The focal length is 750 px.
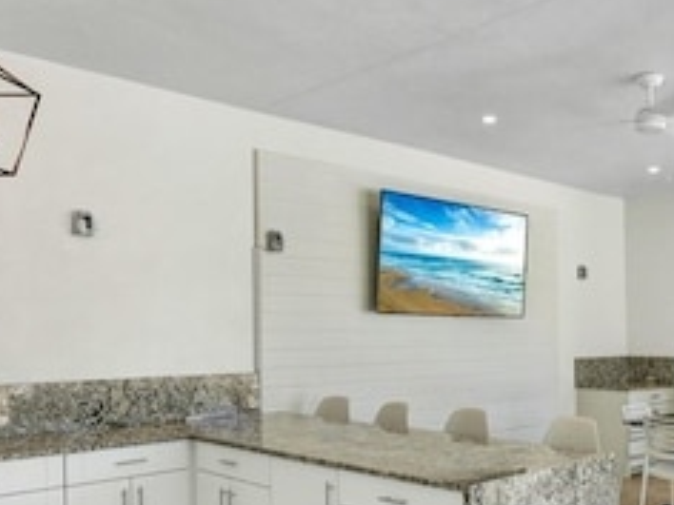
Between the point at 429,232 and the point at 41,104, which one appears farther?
the point at 429,232

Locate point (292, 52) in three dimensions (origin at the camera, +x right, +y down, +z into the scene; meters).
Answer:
(-0.18, -1.02, 4.19)

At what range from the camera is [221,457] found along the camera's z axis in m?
3.99

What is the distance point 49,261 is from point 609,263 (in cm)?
547

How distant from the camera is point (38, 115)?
4537 millimetres

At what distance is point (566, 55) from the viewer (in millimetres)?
3945

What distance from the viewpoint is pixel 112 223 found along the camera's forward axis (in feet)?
15.4

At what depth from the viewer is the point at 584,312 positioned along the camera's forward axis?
289 inches

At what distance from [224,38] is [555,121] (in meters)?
2.33

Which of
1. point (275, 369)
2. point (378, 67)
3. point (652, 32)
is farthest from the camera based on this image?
point (275, 369)

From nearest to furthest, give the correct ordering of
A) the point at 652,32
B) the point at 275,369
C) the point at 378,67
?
the point at 652,32 → the point at 378,67 → the point at 275,369

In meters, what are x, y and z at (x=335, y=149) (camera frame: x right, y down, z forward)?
(0.05, -0.72, 5.64)

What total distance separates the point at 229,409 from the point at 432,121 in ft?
7.78

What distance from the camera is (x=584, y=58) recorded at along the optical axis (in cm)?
396

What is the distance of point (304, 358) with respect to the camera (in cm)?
529

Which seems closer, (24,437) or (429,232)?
(24,437)

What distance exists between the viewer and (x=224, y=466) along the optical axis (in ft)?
13.0

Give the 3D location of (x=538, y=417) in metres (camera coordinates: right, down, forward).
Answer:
(1.92, 1.56, 6.73)

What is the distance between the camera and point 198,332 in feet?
16.1

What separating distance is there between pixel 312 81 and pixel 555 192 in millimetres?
3467

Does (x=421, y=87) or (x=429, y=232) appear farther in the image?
(x=429, y=232)

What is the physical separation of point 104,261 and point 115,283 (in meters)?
0.14

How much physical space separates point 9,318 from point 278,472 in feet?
5.74
